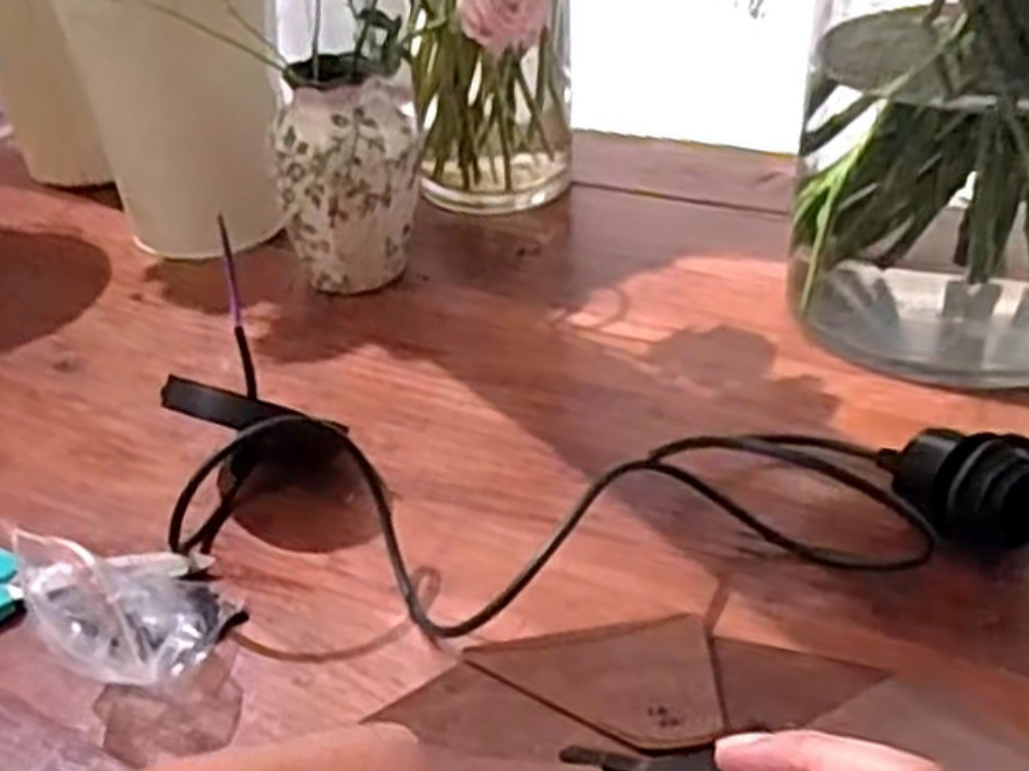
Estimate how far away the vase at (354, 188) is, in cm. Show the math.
Edge pixels: (345, 56), (345, 295)
True size ≈ 15.7 cm
Size in the image = 295 − 56 = 239 px
Focal length ≈ 1170 px
Distance = focal length × true size / size in the image = 1170 × 15.7 / 239 = 76.9 cm
